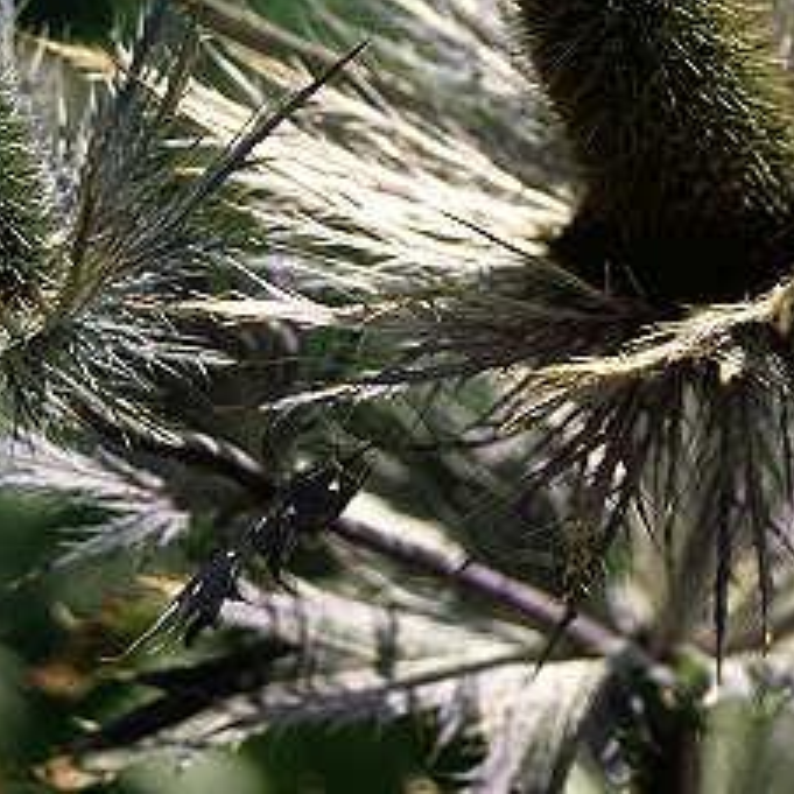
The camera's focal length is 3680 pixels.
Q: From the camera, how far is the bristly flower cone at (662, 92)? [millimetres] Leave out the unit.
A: 305
